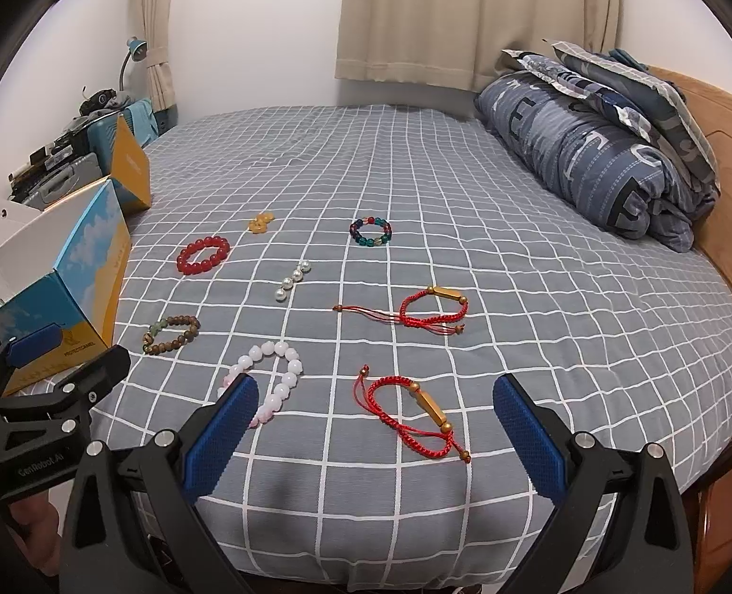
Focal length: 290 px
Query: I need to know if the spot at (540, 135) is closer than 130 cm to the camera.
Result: Yes
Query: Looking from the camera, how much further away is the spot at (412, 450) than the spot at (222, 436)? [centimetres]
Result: Roughly 9.7 cm
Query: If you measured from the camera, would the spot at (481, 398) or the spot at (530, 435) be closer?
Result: The spot at (530, 435)
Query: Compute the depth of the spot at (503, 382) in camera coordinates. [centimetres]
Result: Roughly 10.0 cm
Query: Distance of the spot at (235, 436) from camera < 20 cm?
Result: Yes
